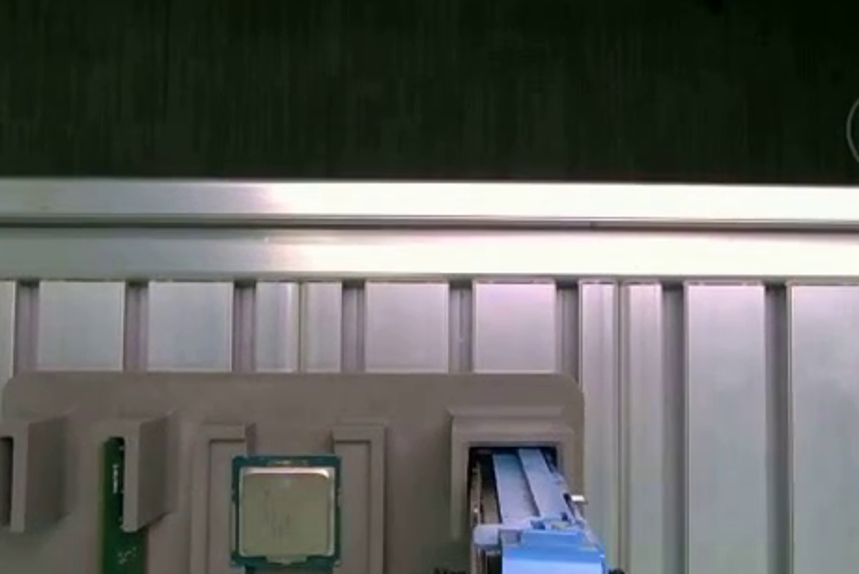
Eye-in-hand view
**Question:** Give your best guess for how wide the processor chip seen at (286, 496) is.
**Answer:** 3.4 cm.

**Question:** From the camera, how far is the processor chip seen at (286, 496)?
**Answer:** 24.6 cm.

